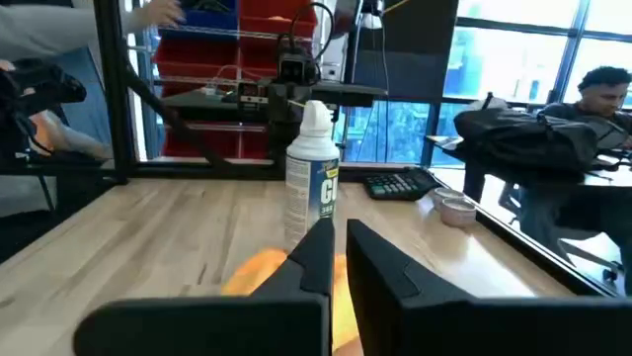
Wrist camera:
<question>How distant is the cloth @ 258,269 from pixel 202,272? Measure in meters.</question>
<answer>0.09 m.</answer>
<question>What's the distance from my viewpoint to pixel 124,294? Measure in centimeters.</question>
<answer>36 cm.</answer>
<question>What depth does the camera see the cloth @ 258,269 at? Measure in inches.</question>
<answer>14 in.</answer>
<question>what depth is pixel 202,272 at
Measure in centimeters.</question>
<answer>41 cm.</answer>
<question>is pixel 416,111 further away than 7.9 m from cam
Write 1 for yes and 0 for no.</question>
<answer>0</answer>
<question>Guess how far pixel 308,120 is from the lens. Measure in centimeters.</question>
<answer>37 cm.</answer>
